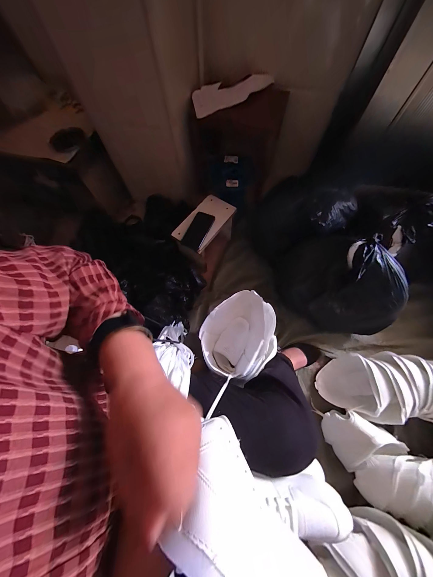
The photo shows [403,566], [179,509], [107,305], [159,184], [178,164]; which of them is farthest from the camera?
[159,184]

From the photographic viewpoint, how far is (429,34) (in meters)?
0.533

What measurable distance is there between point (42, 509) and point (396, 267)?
93.5 centimetres

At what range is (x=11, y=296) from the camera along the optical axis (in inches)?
7.56

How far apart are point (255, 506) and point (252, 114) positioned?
3.697 ft

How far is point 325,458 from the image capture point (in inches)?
26.11

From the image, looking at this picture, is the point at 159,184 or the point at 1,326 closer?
the point at 1,326

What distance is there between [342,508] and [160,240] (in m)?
0.842

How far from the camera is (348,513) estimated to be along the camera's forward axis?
31.9 centimetres

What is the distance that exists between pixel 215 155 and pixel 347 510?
1.325 meters

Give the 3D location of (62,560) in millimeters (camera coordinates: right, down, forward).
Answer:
(-117, 206, 153)

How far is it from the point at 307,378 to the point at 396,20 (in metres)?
1.188

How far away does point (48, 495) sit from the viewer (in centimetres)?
16.0

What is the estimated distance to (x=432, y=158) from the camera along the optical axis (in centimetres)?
79.8

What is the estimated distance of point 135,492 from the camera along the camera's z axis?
153 mm

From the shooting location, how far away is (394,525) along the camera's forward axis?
53.1 centimetres

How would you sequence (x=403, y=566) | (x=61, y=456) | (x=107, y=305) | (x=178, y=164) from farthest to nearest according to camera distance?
1. (x=178, y=164)
2. (x=403, y=566)
3. (x=107, y=305)
4. (x=61, y=456)

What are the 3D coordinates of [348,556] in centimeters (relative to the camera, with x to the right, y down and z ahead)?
(32.0, 65.1, 49.0)

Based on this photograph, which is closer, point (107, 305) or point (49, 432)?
point (49, 432)

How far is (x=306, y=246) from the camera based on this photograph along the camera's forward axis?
79.9 centimetres

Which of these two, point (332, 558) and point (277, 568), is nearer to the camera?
point (277, 568)

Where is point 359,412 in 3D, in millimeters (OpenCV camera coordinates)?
(475, 409, 668)

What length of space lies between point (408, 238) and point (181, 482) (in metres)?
1.029
